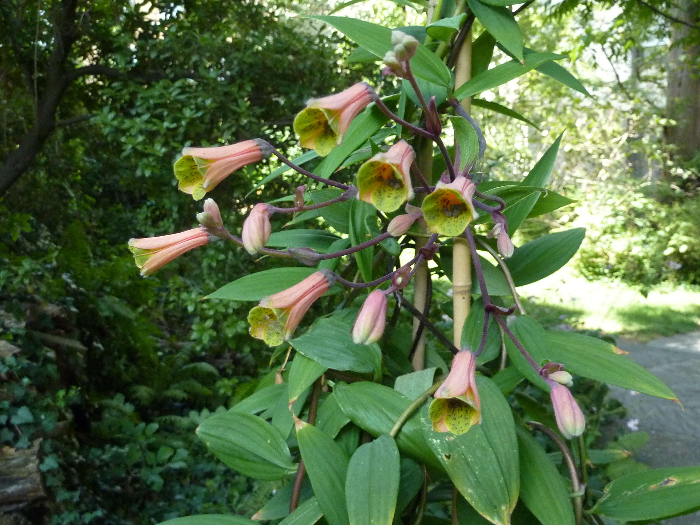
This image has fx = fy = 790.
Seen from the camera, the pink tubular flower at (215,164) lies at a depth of 434 millimeters.
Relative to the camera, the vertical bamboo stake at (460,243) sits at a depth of 489 millimeters.
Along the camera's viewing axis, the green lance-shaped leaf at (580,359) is 450 millimeters out.
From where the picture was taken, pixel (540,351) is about 440 millimeters away.
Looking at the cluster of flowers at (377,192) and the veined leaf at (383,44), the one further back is the veined leaf.
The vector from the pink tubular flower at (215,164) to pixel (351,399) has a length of 157 millimeters.
